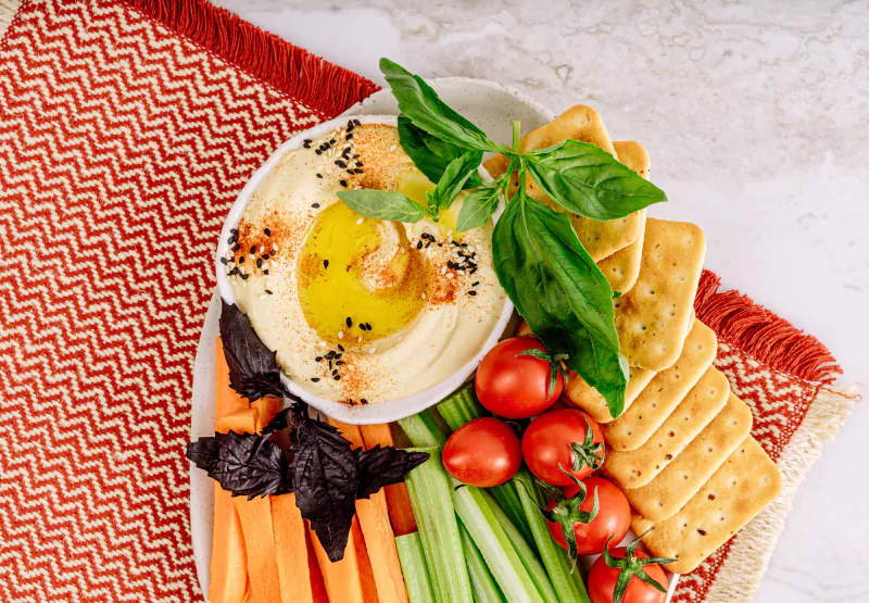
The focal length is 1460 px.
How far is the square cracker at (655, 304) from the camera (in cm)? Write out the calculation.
Opposite edges: (672, 220), (639, 367)
Real span ≈ 6.0 cm
Span in pixels = √((672 - 639)² + (367 - 220)²) = 151 px
Depth = focal length × real span / span in pixels = 1460 × 6.0 / 151 = 58.0 cm
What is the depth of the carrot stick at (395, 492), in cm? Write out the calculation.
Opposite edges: (372, 424), (408, 533)
Real span ≈ 4.7 cm
Span in pixels = √((408 - 372)² + (533 - 424)²) = 115 px
Depth = focal length × real span / span in pixels = 1460 × 4.7 / 115 = 59.7 cm
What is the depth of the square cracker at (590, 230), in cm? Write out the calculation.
Opposite edges: (525, 134), (636, 239)
Real span ≈ 6.0 cm
Span in pixels = √((636 - 525)² + (239 - 134)²) = 153 px
Depth = focal length × real span / span in pixels = 1460 × 6.0 / 153 = 57.3 cm
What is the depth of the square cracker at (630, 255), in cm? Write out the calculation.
Opposite edges: (635, 142), (615, 294)
Real span ≈ 6.0 cm
Span in pixels = √((635 - 615)² + (294 - 142)²) = 153 px
Depth = focal length × real span / span in pixels = 1460 × 6.0 / 153 = 57.3 cm
